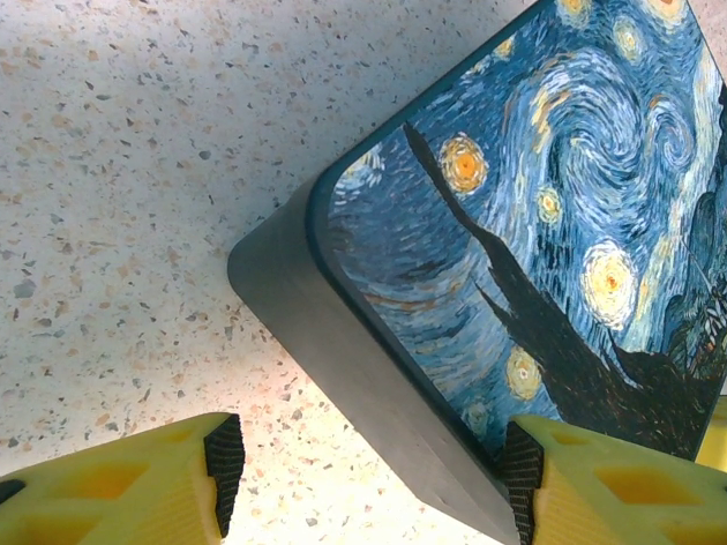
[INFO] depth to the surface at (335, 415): 15.5 cm
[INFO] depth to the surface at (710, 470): 6.6 cm
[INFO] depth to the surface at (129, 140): 13.3 cm
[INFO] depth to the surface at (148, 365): 12.9 cm
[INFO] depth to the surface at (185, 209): 13.9 cm
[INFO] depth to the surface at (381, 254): 8.5 cm
